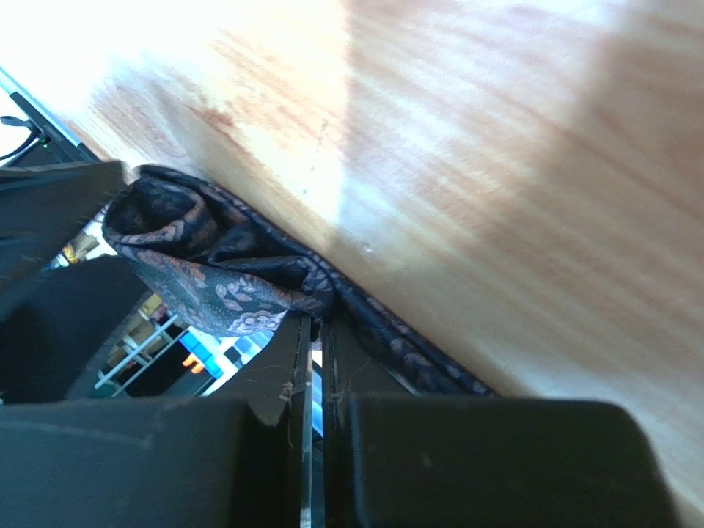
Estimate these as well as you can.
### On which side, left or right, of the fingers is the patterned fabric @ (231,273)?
left

